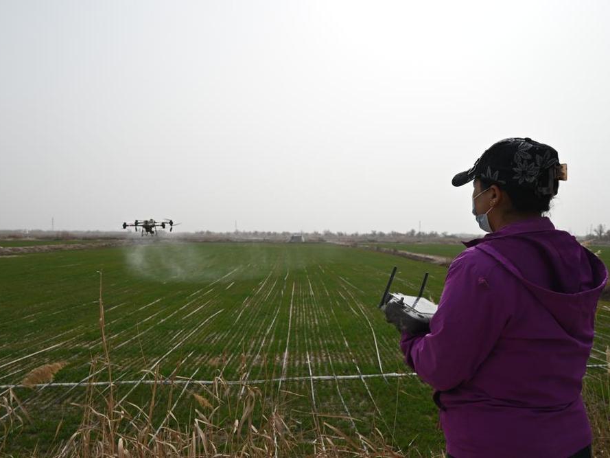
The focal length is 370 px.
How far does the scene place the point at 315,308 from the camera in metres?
17.2

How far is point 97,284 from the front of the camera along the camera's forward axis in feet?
76.7

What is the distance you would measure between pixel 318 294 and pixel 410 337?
19065mm

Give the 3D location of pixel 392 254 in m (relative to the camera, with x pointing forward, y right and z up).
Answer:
(57.13, 13.40, -3.94)

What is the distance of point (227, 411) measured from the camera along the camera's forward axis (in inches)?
291

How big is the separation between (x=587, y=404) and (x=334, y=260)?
40373mm

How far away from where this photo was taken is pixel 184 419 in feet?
23.1

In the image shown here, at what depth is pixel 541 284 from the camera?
168 centimetres

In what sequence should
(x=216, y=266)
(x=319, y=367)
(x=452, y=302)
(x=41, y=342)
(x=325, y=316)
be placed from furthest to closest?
(x=216, y=266), (x=325, y=316), (x=41, y=342), (x=319, y=367), (x=452, y=302)

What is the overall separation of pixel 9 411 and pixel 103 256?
152ft

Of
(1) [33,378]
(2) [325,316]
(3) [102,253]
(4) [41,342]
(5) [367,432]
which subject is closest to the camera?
(1) [33,378]

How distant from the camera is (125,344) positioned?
1142 centimetres

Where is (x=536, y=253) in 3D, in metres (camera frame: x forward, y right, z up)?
(1.73, 1.07, -0.11)

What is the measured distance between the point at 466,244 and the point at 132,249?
6199 centimetres

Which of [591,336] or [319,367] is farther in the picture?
[319,367]

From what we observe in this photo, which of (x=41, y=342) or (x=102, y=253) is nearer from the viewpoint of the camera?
(x=41, y=342)

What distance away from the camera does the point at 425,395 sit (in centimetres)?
813

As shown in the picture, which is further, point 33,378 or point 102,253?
point 102,253

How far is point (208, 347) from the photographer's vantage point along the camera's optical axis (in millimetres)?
11168

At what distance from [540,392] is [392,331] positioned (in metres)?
12.1

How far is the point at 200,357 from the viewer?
10.2m

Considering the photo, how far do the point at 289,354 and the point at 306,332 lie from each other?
248 cm

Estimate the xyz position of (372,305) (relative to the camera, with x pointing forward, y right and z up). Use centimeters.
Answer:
(1776, 325, -369)
